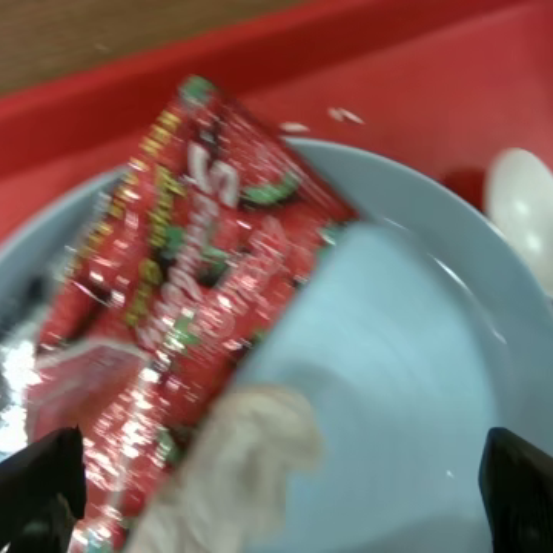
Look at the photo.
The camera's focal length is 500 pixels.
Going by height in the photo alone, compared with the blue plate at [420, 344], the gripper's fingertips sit lower.
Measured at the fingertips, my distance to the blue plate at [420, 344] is 3 in.
